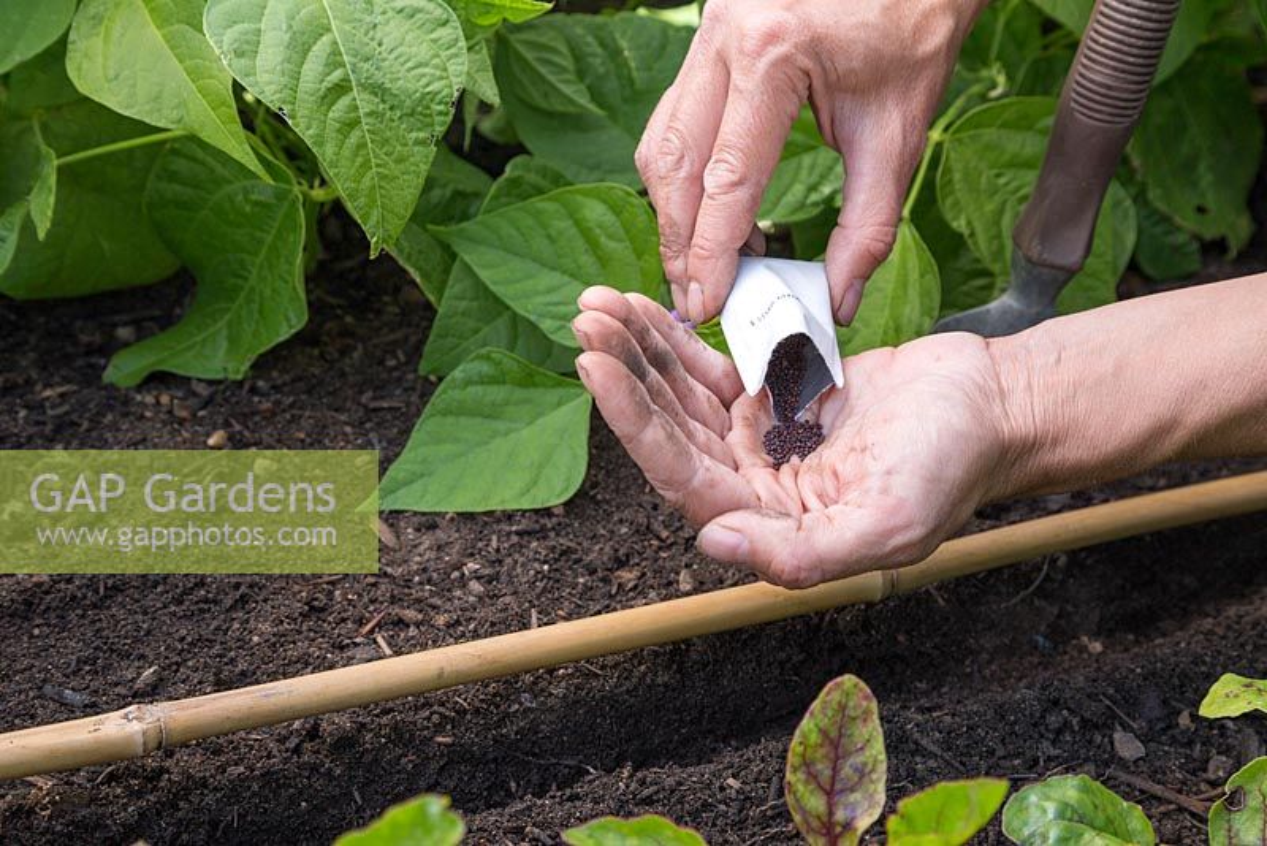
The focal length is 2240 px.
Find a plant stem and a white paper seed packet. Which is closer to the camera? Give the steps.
Plant stem: pixel (933, 143), depth ≈ 91.1 cm
White paper seed packet: pixel (781, 317), depth ≈ 74.4 cm
Compare the depths: 74.4 < 91.1
Answer: white paper seed packet
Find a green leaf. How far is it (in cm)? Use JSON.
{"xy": [225, 266], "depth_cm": 89.2}
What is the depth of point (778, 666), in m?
0.822
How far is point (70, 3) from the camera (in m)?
0.804
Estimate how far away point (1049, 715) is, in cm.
79.4
